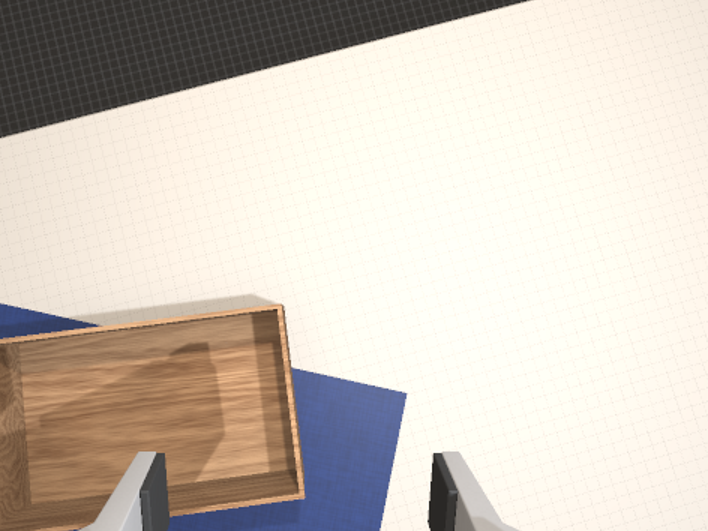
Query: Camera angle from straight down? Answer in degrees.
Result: Roughly 8°.
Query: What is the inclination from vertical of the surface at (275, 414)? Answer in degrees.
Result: Roughly 90°.
